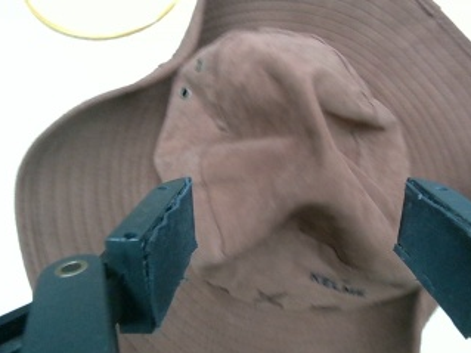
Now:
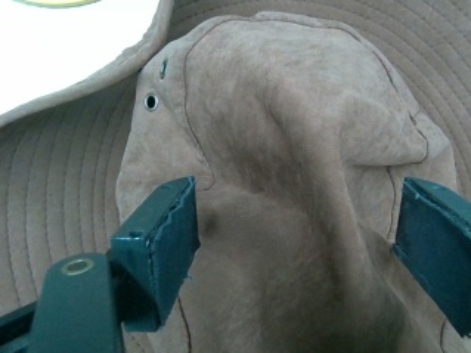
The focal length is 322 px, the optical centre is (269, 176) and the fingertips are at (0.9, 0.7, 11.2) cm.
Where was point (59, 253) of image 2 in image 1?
[106, 215]
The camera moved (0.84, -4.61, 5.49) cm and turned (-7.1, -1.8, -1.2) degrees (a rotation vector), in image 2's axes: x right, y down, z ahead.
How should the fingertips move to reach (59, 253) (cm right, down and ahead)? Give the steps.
In image 1: (106, 215)
Lens distortion: small
With the camera's turn undone = (106, 215) rotated by (7.1, 1.8, 1.2) degrees = (119, 171)
Parallax in y = 171 - 253 = -82 px
Pixels from centre = 171 - 176 = -5 px
Depth = (focal length * move down - pixels from centre * move ahead) / parallax = (322 * (-4.61) - (-5) * 5.49) / (-82) = (-1484.42 - (-27.45)) / (-82) = -1456.97 / (-82) = 17.8 cm
Right of the camera: about -11.8 cm
Down from the camera: about 4.2 cm
Offset = (right, down, depth) - fingertips = (-11.8, 4.2, 17.8) - (0.9, 0.7, 11.2) = (-12.7, 3.5, 6.6) cm
If I closed now, would that point be between the fingertips? no
